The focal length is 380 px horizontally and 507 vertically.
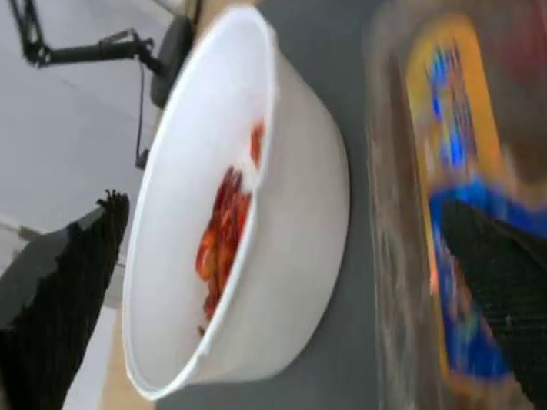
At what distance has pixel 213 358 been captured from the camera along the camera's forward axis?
0.208 m

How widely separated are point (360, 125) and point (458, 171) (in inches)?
3.73

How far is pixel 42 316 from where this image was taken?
0.077 metres

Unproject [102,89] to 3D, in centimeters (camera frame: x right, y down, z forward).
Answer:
(-51.6, -26.2, 110.5)

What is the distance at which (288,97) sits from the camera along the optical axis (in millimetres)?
227

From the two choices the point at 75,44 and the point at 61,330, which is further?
the point at 75,44

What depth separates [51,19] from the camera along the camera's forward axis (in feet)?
3.030

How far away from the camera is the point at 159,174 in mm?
375

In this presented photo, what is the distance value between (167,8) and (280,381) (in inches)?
32.82

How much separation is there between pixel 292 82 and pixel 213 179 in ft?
0.595

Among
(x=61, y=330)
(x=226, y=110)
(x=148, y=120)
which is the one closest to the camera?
(x=61, y=330)

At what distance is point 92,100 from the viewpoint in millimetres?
1119

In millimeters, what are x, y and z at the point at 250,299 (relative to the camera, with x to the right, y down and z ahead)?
(-13, 39, 203)

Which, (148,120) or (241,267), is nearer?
(241,267)

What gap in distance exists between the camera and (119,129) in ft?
3.819

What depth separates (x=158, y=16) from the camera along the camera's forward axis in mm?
915

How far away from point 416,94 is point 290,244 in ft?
0.342
